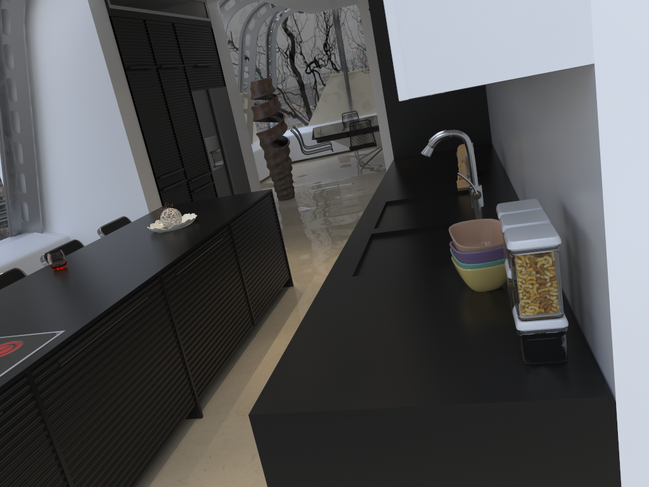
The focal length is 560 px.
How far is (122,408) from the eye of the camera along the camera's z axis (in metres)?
2.42

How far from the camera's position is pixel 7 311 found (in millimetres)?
2659

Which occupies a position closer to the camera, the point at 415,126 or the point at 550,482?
the point at 550,482

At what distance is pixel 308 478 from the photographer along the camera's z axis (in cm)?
139

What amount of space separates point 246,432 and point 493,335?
1.72 meters

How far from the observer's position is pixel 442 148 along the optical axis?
4727 mm

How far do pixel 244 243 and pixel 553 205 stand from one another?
2.56m

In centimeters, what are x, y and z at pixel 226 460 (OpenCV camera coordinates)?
(-46, 102, 264)

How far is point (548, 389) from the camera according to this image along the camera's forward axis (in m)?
1.22

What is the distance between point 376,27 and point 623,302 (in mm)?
3915

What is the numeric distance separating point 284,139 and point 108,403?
266 inches

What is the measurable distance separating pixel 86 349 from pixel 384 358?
134 centimetres

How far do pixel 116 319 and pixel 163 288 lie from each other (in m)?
0.42

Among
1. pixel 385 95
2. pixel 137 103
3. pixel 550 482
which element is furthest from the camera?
pixel 137 103

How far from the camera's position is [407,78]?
3.44 ft

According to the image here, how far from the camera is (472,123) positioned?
461 cm

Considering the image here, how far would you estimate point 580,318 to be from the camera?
145cm

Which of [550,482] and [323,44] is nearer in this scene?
[550,482]

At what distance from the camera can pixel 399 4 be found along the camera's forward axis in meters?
1.01

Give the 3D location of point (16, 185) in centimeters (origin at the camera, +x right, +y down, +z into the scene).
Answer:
(-304, -57, 556)

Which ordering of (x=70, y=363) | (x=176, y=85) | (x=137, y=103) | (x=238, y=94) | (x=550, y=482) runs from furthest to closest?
(x=238, y=94)
(x=176, y=85)
(x=137, y=103)
(x=70, y=363)
(x=550, y=482)

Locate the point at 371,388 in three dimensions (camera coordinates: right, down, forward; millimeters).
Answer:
(114, 353, 1371)

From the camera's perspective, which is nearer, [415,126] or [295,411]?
[295,411]
